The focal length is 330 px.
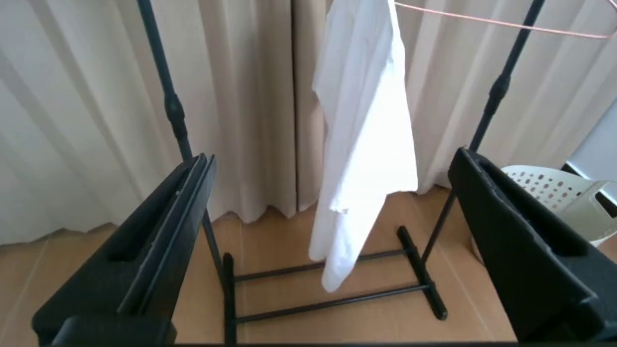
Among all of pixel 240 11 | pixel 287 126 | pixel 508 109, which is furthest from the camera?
pixel 508 109

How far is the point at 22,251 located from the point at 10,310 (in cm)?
28.0

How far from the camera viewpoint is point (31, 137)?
1.059m

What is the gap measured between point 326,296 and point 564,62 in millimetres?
1241

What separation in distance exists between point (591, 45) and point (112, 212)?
1.955m

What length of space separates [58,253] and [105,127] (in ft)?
2.175

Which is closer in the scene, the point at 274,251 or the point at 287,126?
the point at 287,126

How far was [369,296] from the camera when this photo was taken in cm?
119.2

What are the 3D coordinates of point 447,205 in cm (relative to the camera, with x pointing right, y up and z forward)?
(43.3, -9.9, 101.4)

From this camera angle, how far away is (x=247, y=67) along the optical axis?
1.004 m

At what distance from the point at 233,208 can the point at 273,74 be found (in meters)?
0.665

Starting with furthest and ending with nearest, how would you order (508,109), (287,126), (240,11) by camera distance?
(508,109) > (287,126) > (240,11)

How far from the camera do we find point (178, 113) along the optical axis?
0.647m

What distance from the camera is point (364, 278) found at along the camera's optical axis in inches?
49.63

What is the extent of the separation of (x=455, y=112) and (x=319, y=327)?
0.940 meters

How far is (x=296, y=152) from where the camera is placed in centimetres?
121.1

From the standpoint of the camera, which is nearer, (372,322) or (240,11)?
(240,11)

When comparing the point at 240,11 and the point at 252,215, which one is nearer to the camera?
the point at 240,11

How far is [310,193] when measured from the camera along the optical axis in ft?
4.619

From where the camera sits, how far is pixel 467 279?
4.125ft

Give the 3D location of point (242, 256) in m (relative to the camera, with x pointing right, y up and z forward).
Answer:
(-0.272, -0.338, 1.329)

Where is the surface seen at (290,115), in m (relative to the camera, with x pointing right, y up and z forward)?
(-0.062, 0.192, 1.085)

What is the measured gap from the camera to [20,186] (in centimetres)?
118.0
